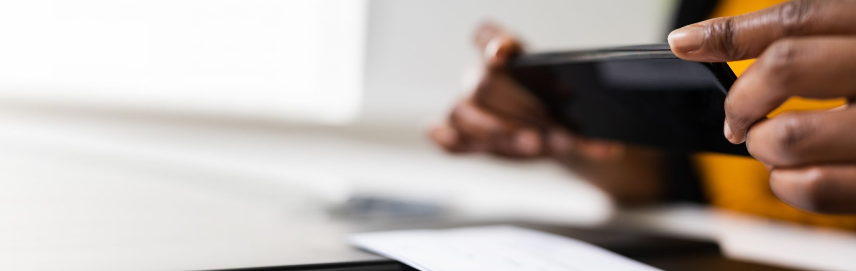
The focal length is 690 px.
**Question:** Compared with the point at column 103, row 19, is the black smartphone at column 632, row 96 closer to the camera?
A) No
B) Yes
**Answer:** B) Yes

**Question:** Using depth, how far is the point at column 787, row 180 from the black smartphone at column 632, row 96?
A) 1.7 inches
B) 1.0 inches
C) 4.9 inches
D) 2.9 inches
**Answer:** C) 4.9 inches

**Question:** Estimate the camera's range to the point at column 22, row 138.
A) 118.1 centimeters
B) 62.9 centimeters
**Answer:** B) 62.9 centimeters

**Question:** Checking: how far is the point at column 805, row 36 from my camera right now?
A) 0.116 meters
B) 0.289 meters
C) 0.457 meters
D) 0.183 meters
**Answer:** B) 0.289 meters

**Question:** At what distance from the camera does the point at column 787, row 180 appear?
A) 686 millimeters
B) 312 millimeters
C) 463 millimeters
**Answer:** B) 312 millimeters

